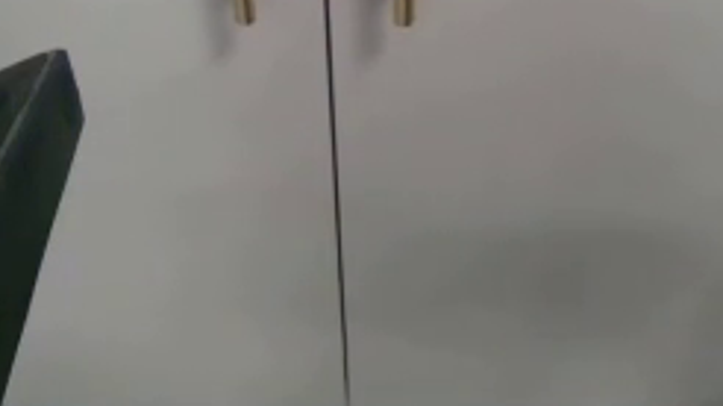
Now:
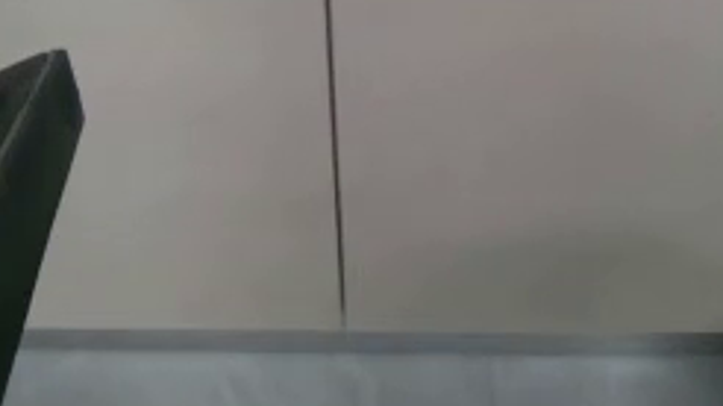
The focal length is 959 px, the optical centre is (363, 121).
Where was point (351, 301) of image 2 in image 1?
[353, 390]
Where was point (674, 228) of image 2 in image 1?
[640, 336]
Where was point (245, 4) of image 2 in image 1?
[264, 170]
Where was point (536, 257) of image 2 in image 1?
[518, 359]
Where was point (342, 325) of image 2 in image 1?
out of view
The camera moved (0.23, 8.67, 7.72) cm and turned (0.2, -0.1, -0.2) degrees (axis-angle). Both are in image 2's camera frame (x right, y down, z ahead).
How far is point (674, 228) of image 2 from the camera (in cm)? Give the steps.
Match in image 1: (640, 336)
Lens distortion: small
With the camera's turn undone = (640, 336) rotated by (-0.2, 0.1, 0.2) degrees = (641, 341)
Shift in y = 341 - 228 = 113 px
Pixels from centre = 341 - 121 = 220 px
Depth = (focal length * move down - pixels from centre * move ahead) / shift = (959 * 8.67 - 220 * 7.72) / 113 = (8314.53 - 1698.4) / 113 = 6616.13 / 113 = 58.5 cm
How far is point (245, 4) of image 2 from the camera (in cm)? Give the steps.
Match in image 1: (264, 170)
Lens distortion: small
With the camera's turn undone = (264, 170) rotated by (-0.2, 0.1, 0.2) degrees = (265, 173)
Shift in y = 173 - 4 = 169 px
Pixels from centre = 173 - 121 = 52 px
Depth = (focal length * move down - pixels from centre * move ahead) / shift = (959 * 8.67 - 52 * 7.72) / 169 = (8314.53 - 401.44) / 169 = 7913.09 / 169 = 46.8 cm
